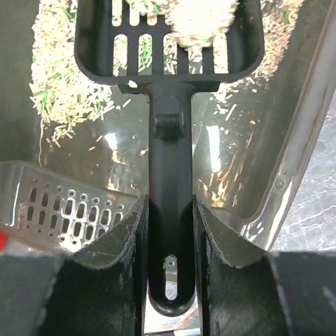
Quick one: depth of point (27,59)? [cm] ~25.2 centimeters
Estimate, in the real 3D scene, the distance from the loaded black scoop @ (168,161) to point (198,144). [cm] ~14.1 centimeters
Distance, point (241,232) to point (27,59)? [cm] ~24.0 centimeters
Is the loaded black scoop @ (168,161) more distant from the camera than 19 centimeters? True or false? False
Tell me the distance between point (279,196) and point (24,235). [cm] ~20.3 centimeters
I'd like to know the distance between point (164,85) and point (144,64). [cm] ~12.9 centimeters
Next: depth of point (144,64) minus depth of point (164,85). [cm] ~11.6 centimeters
